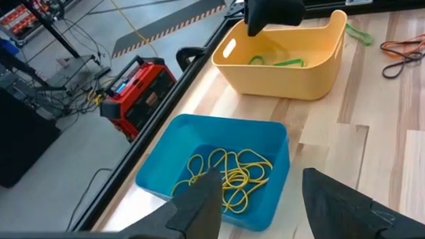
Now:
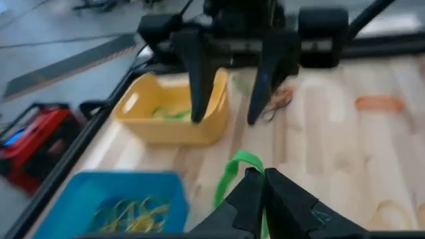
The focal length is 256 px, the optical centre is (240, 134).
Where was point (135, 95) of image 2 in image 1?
[234, 41]
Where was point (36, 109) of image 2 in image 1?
[137, 64]
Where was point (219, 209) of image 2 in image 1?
on the gripper
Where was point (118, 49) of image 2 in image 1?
[206, 9]
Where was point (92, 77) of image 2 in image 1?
[182, 36]
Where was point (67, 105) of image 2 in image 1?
[162, 60]
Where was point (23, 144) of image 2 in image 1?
[127, 93]
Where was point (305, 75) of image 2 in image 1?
out of view
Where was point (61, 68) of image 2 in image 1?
[157, 28]
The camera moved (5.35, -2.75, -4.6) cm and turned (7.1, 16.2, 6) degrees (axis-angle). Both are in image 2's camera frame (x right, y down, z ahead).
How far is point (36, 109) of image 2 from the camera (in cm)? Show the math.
Same point in image 1: (137, 64)
Lens distortion: small
With the camera's turn undone = (137, 64) rotated by (-7.1, -16.2, -6) degrees = (37, 105)
Parallax in y = 105 - 109 = -4 px, too small to triangulate
Depth by eye ≈ 155.3 cm
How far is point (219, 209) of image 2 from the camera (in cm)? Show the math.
Same point in image 1: it moves with the camera, so can't triangulate
Depth by eye ≈ 6.9 cm
